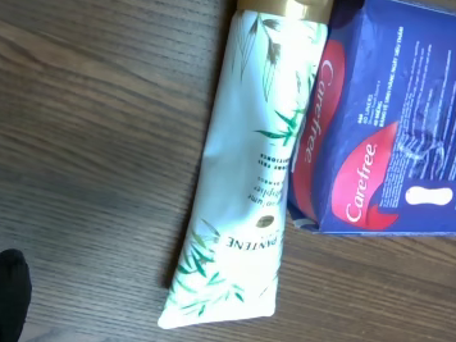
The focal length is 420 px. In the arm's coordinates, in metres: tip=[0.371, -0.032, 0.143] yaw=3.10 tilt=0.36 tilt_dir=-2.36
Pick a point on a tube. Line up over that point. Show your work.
Tube: pixel (227, 276)
Where the gripper would land: (174, 138)
Gap right in the picture ≈ 0.025 m
Gap up in the picture ≈ -0.071 m
Picture right, in the arm's axes = (cos(yaw), sin(yaw)) = (cos(3.10), sin(3.10)) = (-0.999, 0.042)
Picture up, in the arm's axes = (-sin(yaw), cos(yaw)) = (-0.042, -0.999)
Move = gap right * picture right + gap up * picture up = 0.025 * (-0.999, 0.042) + (-0.071) * (-0.042, -0.999) = (-0.022, 0.072) m
New position = tip + move = (0.371, -0.032) + (-0.022, 0.072) = (0.349, 0.040) m
Distance to move = sqrt((-0.022)^2 + 0.072^2) = 0.075 m
Already lined up (within 0.02 m)? 0.075 >= 0.02, so no
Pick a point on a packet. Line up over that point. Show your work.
Packet: pixel (406, 154)
Where the gripper would land: (174, 138)
Gap right in the picture ≈ 0.111 m
Gap up in the picture ≈ 0.000 m
Picture right, in the arm's axes = (cos(yaw), sin(yaw)) = (cos(3.10), sin(3.10)) = (-0.999, 0.042)
Picture up, in the arm's axes = (-sin(yaw), cos(yaw)) = (-0.042, -0.999)
Move = gap right * picture right + gap up * picture up = 0.111 * (-0.999, 0.042) + 0.000 * (-0.042, -0.999) = (-0.111, 0.005) m
New position = tip + move = (0.371, -0.032) + (-0.111, 0.005) = (0.260, -0.027) m
Distance to move = sqrt((-0.111)^2 + 0.005^2) = 0.111 m
Already lined up (within 0.02 m)? 0.111 >= 0.02, so no
